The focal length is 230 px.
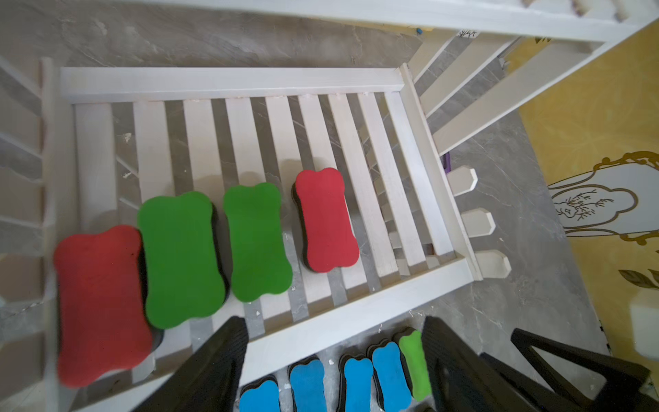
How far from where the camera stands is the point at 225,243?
154mm

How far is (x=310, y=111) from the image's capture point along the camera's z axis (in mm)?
209

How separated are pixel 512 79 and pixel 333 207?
5.82 inches

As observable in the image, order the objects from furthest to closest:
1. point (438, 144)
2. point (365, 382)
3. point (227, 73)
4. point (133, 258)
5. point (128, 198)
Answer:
point (365, 382), point (438, 144), point (227, 73), point (128, 198), point (133, 258)

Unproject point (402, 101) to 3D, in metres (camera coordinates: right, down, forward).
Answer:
(0.076, -0.098, 0.246)

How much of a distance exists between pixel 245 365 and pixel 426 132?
0.744 feet

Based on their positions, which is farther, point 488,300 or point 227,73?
point 488,300

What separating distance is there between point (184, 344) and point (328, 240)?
0.106 m

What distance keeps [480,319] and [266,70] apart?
43.6 centimetres

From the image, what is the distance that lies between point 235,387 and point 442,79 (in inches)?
9.69

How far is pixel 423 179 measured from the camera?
22.4cm

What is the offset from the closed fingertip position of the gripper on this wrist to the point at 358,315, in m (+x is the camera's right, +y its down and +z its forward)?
(0.019, 0.027, 0.070)

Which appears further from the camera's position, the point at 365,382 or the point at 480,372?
the point at 365,382

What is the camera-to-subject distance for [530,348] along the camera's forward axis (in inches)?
8.41

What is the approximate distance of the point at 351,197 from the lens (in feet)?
0.664

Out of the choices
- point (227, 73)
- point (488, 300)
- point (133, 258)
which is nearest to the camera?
point (133, 258)

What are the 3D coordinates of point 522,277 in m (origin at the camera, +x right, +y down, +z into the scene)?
(0.344, 0.130, 0.411)

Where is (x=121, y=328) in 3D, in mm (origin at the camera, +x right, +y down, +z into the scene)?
(-107, 62, 117)

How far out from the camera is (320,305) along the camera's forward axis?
0.552 feet

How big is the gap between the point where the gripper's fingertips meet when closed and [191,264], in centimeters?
9.1

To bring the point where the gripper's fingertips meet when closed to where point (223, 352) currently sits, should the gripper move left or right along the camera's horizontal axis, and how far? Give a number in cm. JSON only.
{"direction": "left", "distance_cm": 3.8}

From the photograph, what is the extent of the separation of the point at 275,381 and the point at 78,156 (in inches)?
10.11

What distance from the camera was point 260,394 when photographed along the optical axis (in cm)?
23.8

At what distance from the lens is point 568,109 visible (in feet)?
1.689

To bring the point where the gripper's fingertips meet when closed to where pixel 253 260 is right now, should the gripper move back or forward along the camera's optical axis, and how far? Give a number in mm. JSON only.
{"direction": "forward", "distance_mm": 50}

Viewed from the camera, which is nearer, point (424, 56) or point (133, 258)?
point (133, 258)

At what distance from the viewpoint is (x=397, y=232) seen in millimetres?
202
